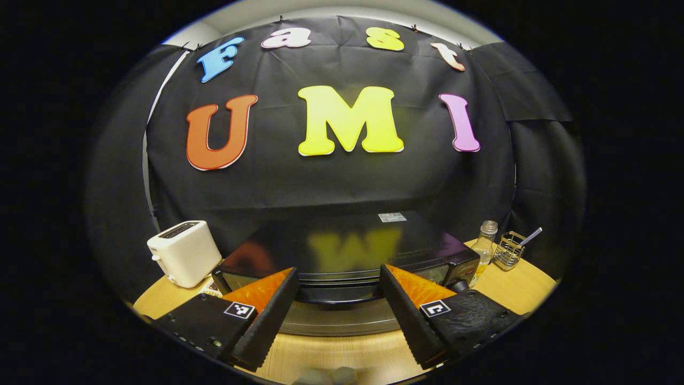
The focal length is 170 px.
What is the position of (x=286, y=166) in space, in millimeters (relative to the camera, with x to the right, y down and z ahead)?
(-157, -97, 465)

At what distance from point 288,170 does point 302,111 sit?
0.713 feet

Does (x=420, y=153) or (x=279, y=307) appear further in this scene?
(x=420, y=153)

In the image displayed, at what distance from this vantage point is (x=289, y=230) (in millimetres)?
258

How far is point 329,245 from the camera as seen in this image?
0.668 ft

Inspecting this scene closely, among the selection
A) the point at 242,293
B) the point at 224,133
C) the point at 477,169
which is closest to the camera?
the point at 242,293

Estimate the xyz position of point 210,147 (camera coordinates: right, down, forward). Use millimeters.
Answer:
(-430, -185, 422)

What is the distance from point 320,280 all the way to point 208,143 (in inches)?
23.09

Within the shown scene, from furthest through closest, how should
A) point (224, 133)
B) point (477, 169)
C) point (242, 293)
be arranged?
point (477, 169) > point (224, 133) > point (242, 293)

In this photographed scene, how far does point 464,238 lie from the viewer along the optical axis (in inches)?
21.61

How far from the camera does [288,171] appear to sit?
0.467 m

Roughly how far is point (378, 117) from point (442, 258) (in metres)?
0.495

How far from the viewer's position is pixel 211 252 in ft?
1.186

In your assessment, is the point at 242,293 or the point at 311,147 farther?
the point at 311,147

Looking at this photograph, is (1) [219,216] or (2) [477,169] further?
(2) [477,169]

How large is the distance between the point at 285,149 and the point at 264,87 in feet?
0.956

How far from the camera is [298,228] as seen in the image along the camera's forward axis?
0.863 ft

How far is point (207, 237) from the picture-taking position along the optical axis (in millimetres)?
361

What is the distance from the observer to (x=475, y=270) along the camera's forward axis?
135mm

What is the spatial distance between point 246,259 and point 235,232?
363mm

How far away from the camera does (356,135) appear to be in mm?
481

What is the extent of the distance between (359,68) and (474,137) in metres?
0.544

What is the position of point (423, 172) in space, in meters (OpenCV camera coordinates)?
(0.267, -0.086, 0.502)
